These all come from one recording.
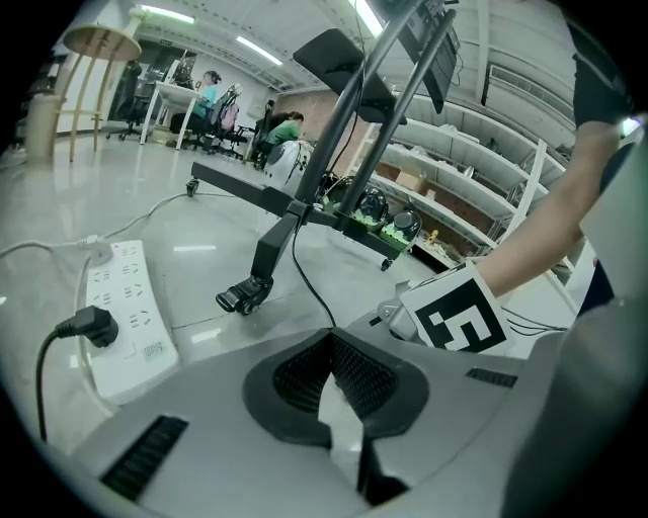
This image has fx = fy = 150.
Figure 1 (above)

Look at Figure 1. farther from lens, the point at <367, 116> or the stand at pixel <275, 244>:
point at <367, 116>
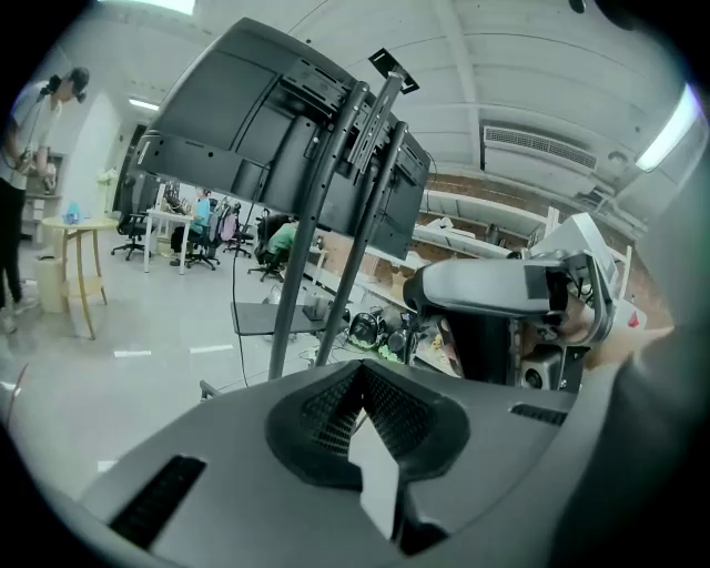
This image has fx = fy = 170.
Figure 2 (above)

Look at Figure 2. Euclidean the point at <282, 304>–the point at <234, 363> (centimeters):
93.2
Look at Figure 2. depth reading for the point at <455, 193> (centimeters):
208.0
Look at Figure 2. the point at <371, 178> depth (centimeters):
60.0
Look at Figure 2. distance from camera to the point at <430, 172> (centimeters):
228.7
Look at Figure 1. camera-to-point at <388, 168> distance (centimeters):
216.4
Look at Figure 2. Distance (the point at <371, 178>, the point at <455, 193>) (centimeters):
219.0
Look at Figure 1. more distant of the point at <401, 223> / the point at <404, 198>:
point at <404, 198>
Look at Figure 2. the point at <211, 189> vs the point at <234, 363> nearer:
point at <211, 189>
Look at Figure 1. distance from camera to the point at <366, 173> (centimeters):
48.9
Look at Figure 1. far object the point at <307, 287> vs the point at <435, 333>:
point at <307, 287>
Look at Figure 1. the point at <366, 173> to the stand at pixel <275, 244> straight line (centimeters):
46.7
